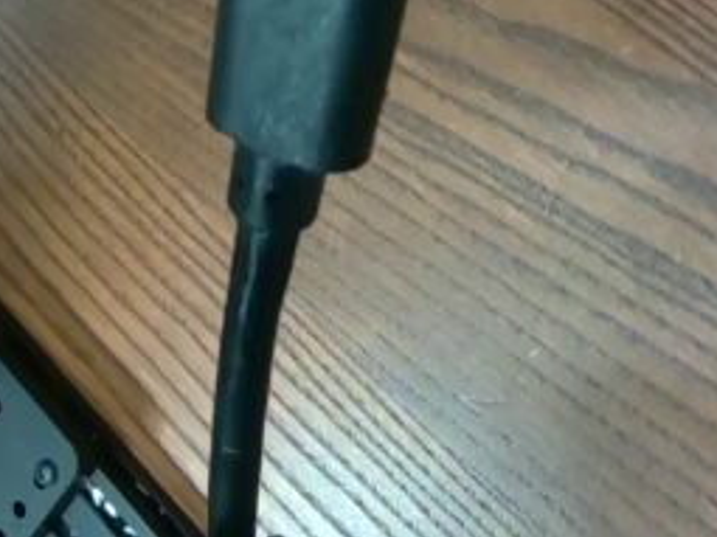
Measured from the camera, the farther of the spot at (x=243, y=21) and the spot at (x=417, y=456) is the spot at (x=417, y=456).
Between the spot at (x=18, y=21) and the spot at (x=636, y=60), the object deeper in the scene is the spot at (x=18, y=21).
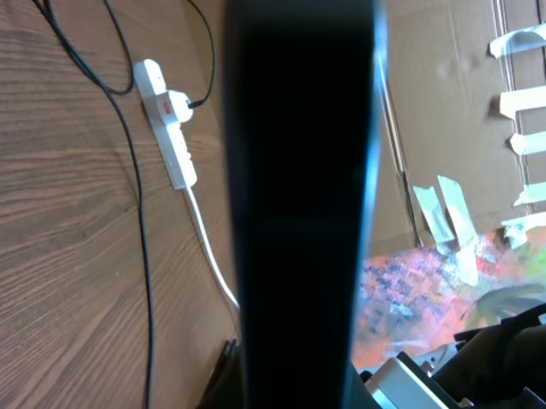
Measured from the camera, the farther of the spot at (x=425, y=324) and the spot at (x=184, y=63) is the spot at (x=425, y=324).
Between the spot at (x=415, y=71) and the spot at (x=54, y=235), the object deeper in the scene is the spot at (x=415, y=71).
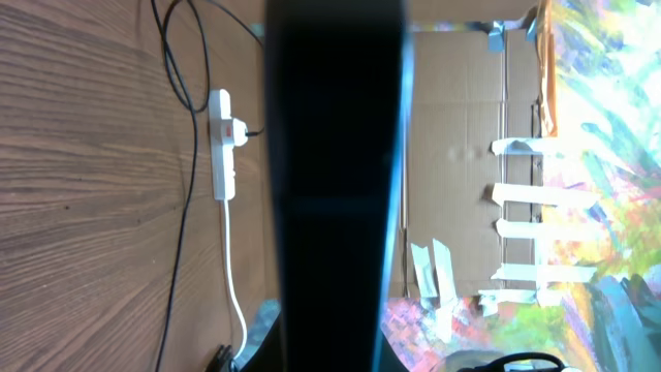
Measured from the camera, the farther of the spot at (x=257, y=137) and the spot at (x=32, y=323) is the spot at (x=257, y=137).
Between the spot at (x=55, y=21) and the spot at (x=558, y=137), the object deeper in the scene is the spot at (x=558, y=137).
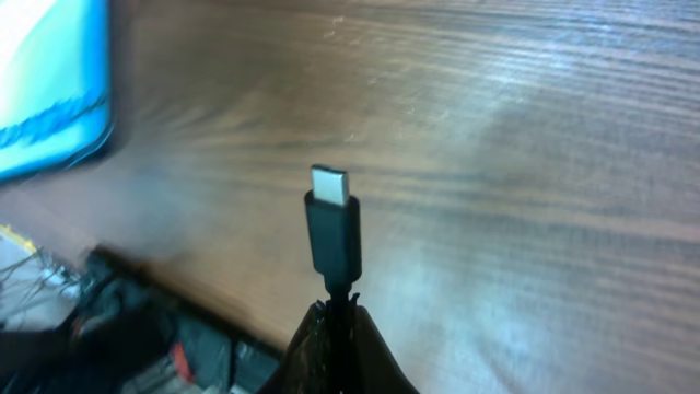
Measured from the camera, the farther of the spot at (x=493, y=375) and the spot at (x=673, y=352) is the spot at (x=493, y=375).
Between the spot at (x=561, y=245) and the spot at (x=37, y=236), the object deeper in the scene is the spot at (x=37, y=236).
